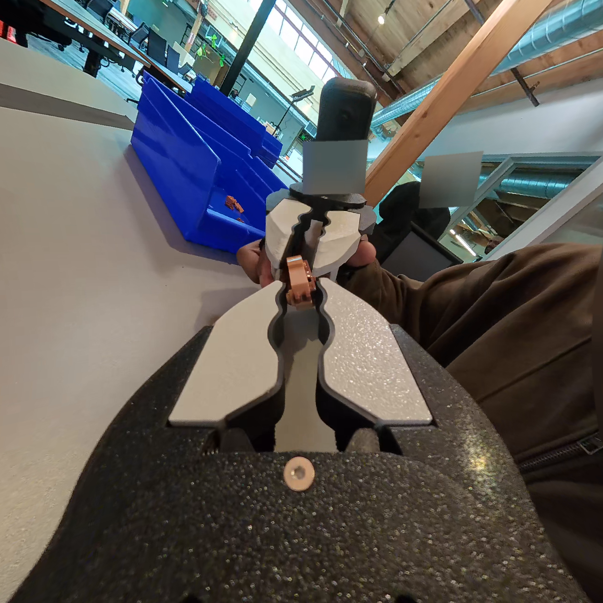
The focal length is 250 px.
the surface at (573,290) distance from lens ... 0.288 meters
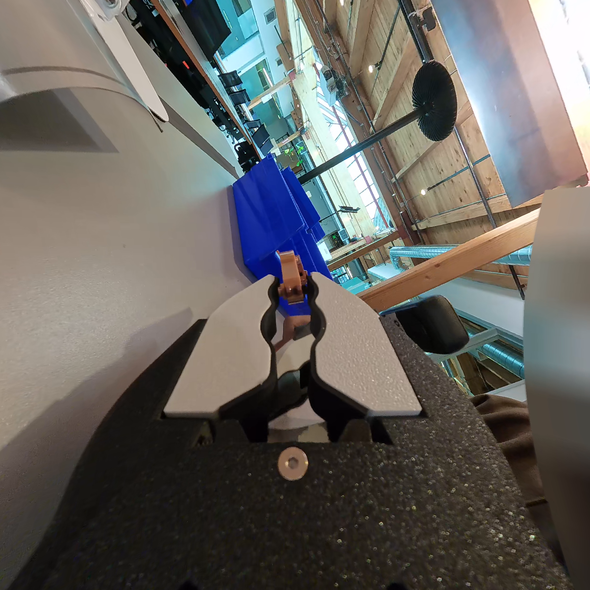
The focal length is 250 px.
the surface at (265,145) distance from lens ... 4.851 meters
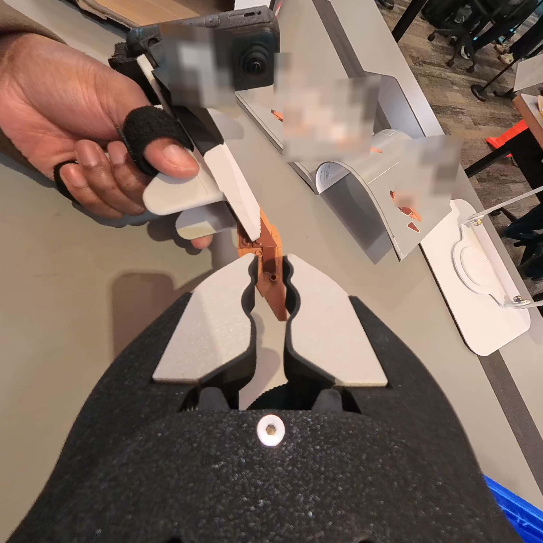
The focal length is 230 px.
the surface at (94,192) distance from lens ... 0.157 meters
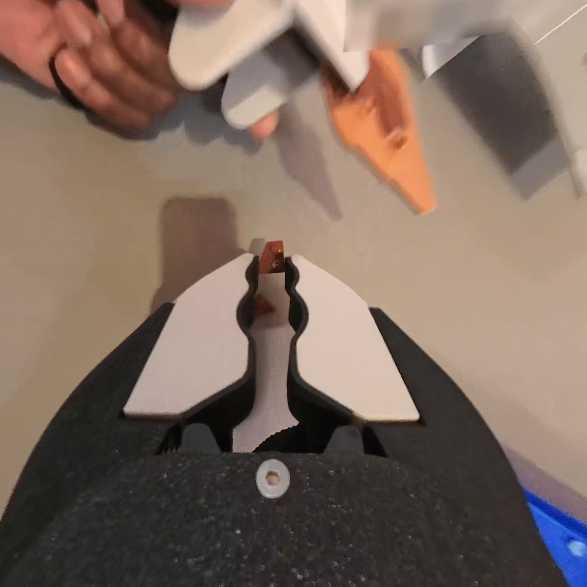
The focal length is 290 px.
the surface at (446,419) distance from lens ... 0.069 meters
